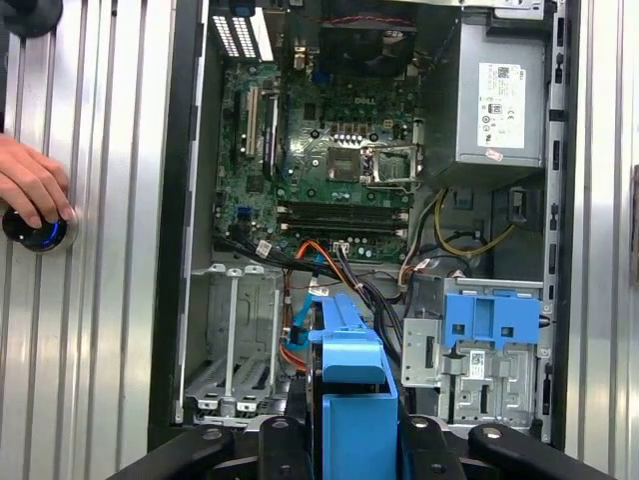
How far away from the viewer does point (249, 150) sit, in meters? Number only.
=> 0.486
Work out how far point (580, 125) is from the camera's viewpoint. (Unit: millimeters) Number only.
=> 521
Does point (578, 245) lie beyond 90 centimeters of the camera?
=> No.
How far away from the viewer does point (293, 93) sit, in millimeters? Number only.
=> 502
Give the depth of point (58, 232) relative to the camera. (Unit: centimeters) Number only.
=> 49.2
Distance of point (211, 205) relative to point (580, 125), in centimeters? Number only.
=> 49.1
